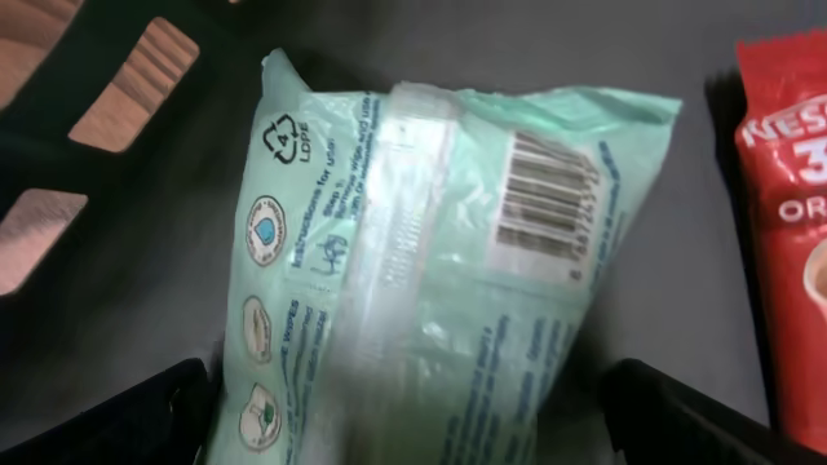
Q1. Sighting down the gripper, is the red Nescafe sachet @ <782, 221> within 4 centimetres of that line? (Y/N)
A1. N

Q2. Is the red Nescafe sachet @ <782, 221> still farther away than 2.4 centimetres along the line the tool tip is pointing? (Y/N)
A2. N

